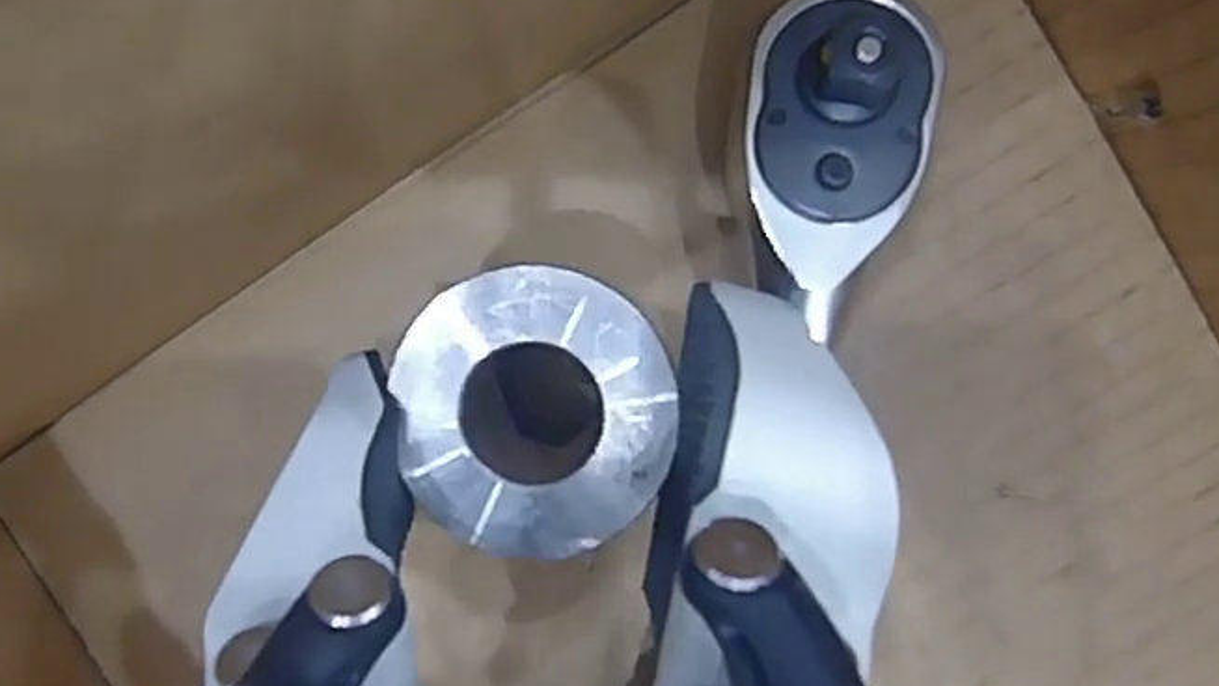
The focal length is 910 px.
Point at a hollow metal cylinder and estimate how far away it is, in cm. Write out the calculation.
Pixel: (560, 481)
Edges: (534, 265), (534, 556)
Apparent size = 556 − 265 = 291 px
Physical size ≈ 3.6 cm
Depth = focal length × physical size ÷ apparent size = 910 × 3.6 ÷ 291 = 11.3 cm
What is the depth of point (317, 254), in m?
0.183
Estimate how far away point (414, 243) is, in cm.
18.1
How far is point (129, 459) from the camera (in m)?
0.187
